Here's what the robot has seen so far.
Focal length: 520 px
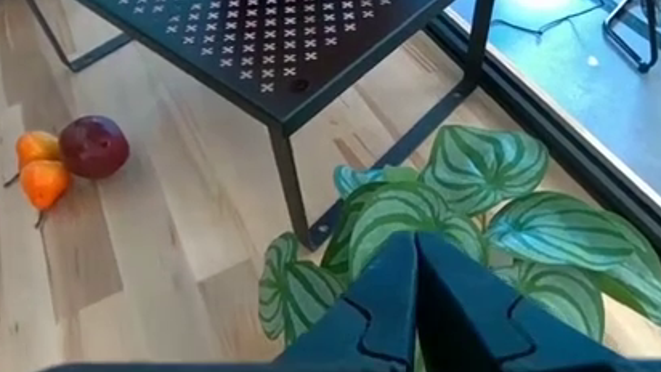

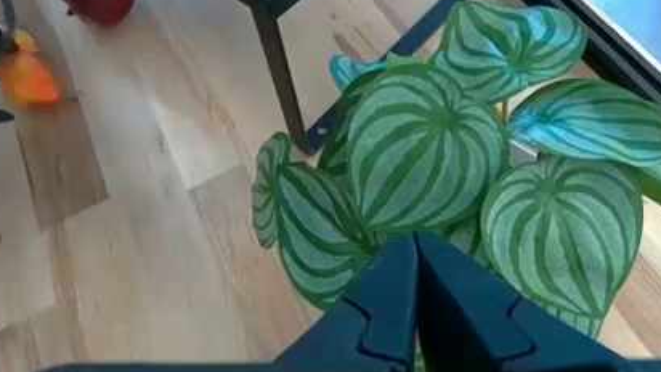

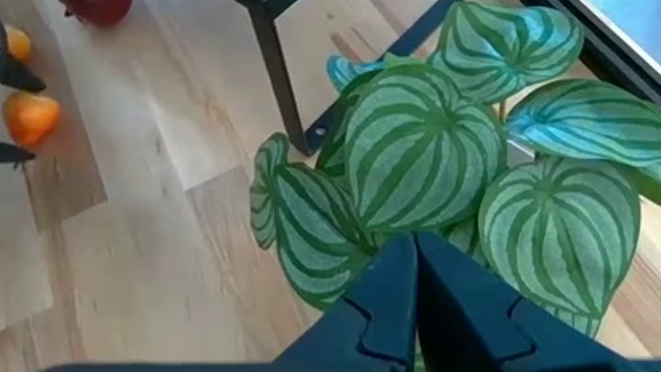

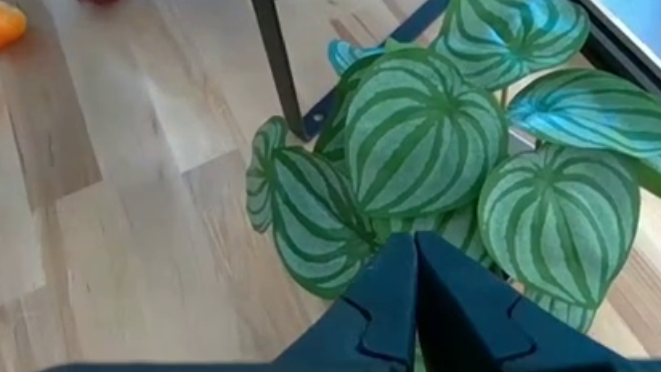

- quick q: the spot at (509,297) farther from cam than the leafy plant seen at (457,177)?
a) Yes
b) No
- b
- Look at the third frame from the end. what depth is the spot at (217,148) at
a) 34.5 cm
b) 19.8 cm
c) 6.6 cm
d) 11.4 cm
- a
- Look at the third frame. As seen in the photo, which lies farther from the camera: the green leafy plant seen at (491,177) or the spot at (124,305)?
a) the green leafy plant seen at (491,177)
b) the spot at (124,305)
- b
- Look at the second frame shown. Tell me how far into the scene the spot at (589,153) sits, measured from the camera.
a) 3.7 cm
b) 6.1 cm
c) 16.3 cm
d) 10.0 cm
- c
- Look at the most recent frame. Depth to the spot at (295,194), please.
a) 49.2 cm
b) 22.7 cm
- b
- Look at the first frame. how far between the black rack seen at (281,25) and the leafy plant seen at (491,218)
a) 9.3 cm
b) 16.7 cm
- b
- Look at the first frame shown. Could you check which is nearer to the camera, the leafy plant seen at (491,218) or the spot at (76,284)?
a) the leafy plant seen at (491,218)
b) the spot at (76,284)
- a
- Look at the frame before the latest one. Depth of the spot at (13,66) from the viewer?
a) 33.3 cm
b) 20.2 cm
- a
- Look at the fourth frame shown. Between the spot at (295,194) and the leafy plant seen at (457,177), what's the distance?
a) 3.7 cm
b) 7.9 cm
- b
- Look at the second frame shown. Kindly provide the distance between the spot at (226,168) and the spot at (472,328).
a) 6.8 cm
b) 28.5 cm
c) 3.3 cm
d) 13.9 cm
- b
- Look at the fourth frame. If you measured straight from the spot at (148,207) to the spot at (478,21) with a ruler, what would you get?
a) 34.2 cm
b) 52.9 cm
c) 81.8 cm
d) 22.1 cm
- d
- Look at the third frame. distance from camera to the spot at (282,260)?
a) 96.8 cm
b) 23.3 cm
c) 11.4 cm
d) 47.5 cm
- b
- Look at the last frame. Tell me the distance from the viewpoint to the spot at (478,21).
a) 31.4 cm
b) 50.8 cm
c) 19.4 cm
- c
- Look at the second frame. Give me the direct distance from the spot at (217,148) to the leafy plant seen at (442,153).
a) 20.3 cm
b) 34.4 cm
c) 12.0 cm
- a
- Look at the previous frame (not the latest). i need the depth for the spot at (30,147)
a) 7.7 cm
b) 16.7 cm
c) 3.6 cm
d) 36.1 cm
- d
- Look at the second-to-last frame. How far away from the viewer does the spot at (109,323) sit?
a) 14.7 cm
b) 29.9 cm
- b
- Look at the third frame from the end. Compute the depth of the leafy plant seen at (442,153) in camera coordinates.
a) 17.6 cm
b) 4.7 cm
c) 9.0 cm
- a
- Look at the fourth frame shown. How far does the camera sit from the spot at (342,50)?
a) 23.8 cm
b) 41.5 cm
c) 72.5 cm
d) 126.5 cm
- a
